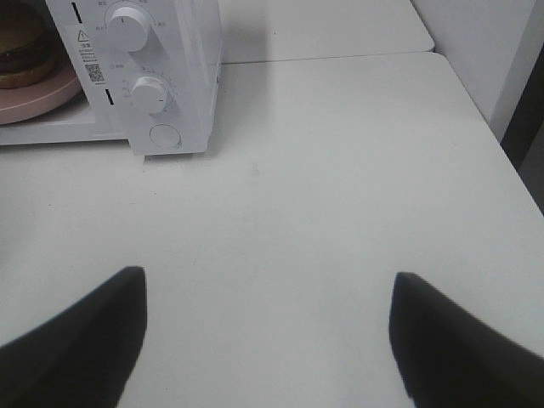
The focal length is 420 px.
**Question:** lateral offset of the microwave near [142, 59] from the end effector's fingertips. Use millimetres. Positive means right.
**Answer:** -124

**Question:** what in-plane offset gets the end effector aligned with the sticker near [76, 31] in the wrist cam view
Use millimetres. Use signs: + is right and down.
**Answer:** [-179, -66]

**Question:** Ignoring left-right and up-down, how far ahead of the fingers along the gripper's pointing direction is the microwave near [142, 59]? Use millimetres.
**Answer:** 348

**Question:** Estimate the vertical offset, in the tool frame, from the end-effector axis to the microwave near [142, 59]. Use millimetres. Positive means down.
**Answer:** -41

